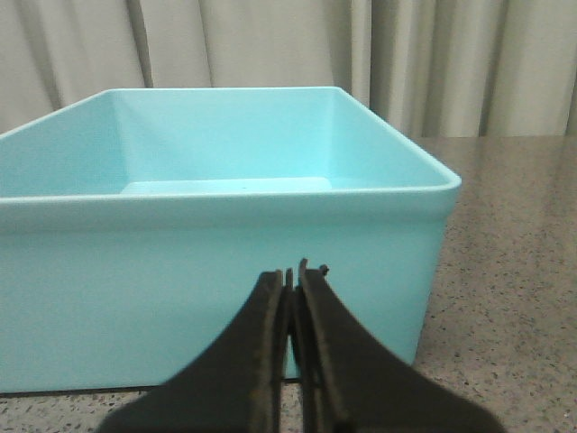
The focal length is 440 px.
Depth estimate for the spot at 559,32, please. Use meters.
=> 0.631 m
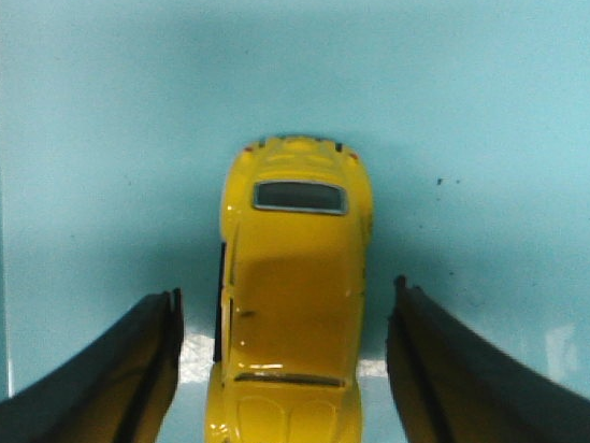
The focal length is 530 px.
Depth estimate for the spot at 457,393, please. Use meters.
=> 0.090 m
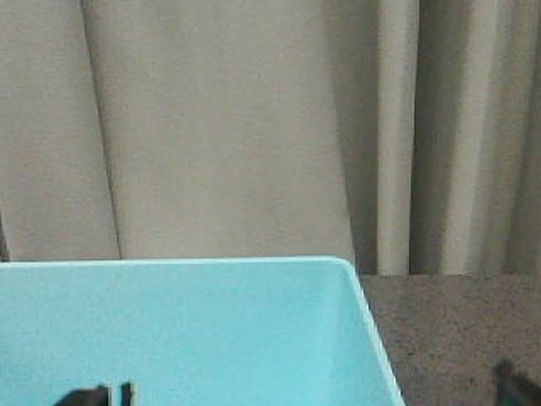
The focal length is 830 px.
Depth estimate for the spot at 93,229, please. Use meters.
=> 0.626 m
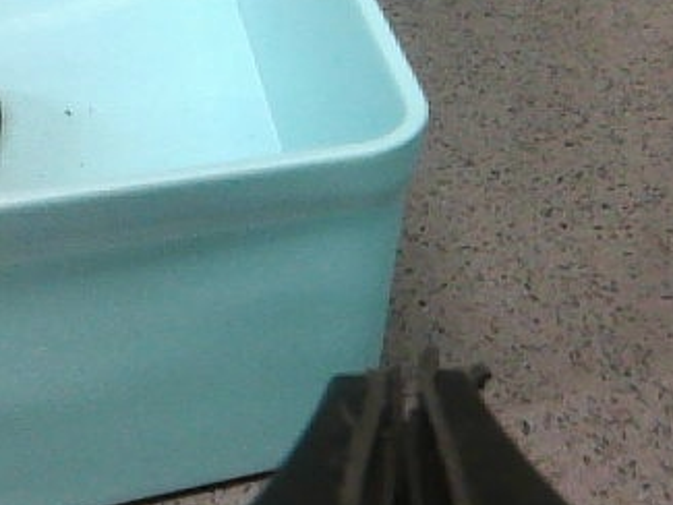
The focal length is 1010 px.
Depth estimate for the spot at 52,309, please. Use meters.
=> 0.190 m
